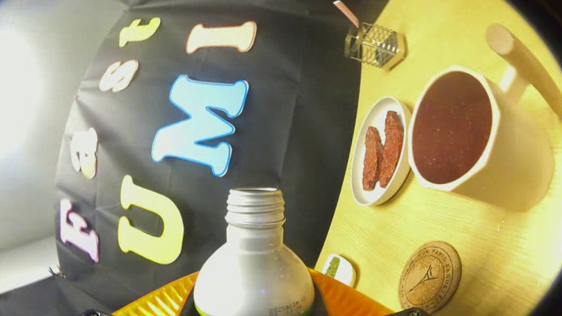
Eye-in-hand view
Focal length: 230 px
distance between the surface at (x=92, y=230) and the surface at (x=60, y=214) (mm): 313
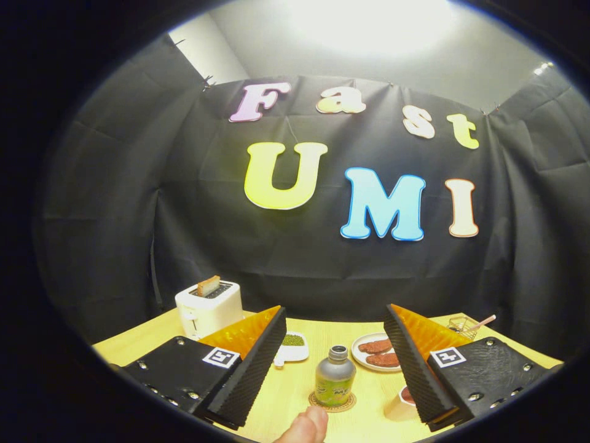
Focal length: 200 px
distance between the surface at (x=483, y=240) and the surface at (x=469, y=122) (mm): 809
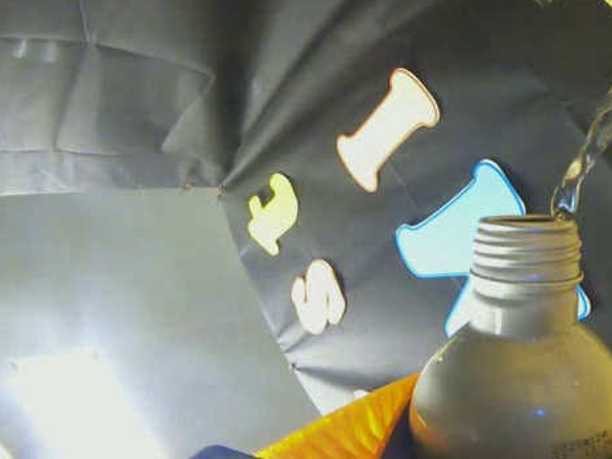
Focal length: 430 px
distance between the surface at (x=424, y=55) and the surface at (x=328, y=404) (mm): 1072
